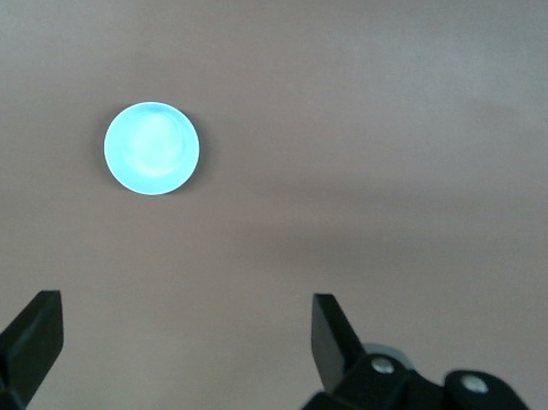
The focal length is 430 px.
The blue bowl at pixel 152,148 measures 12.3cm across.
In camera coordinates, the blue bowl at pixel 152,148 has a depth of 57.1cm.
